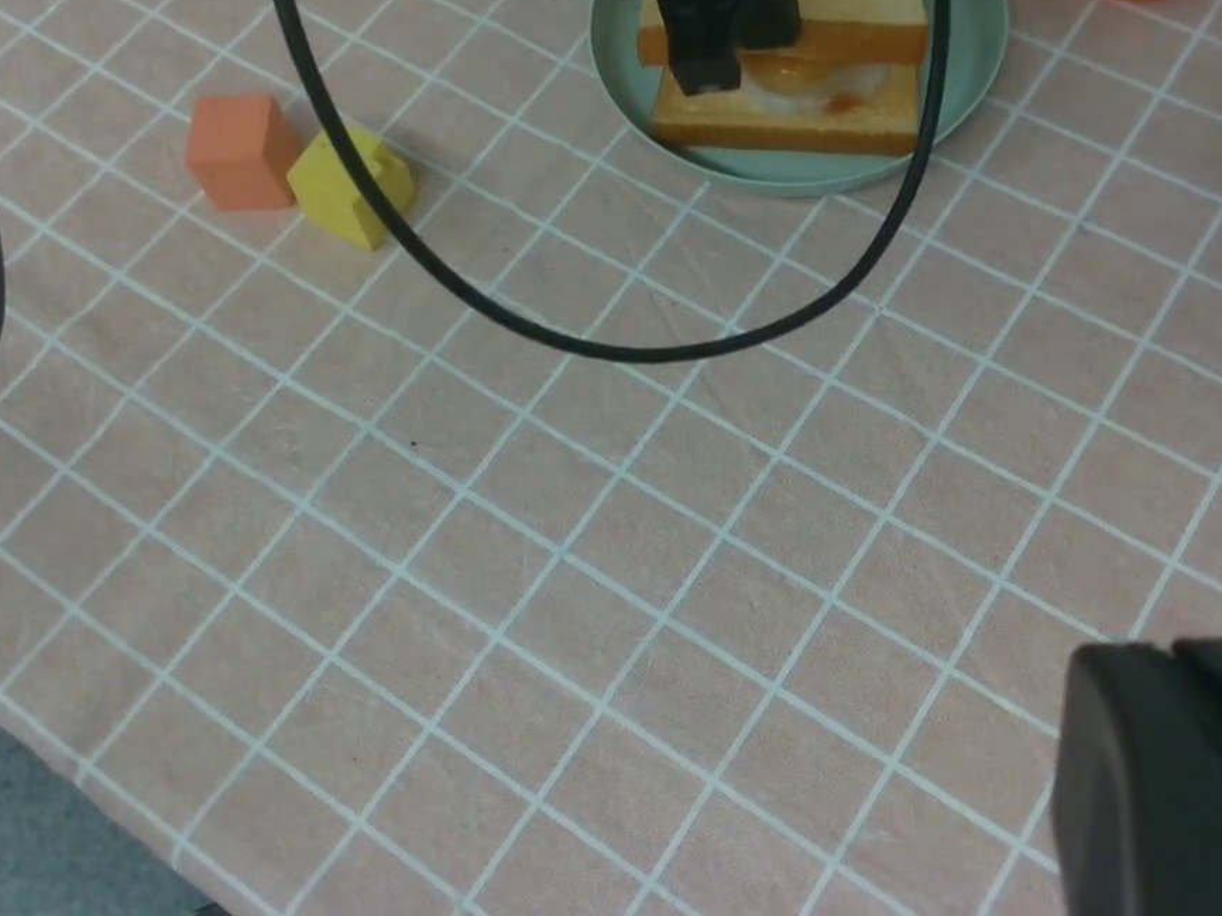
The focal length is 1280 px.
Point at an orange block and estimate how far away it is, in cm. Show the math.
Position in the image: (244, 148)
Edges: (185, 151), (301, 151)
Size in pixels = 301 − 185 = 116 px
Actual size ≈ 4.9 cm
Depth = focal length × actual size ÷ size in pixels = 1280 × 4.9 ÷ 116 = 54.1 cm
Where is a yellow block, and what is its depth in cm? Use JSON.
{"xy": [325, 212], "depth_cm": 55.3}
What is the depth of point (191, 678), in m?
0.482
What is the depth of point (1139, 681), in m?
0.100
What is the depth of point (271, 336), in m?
0.547
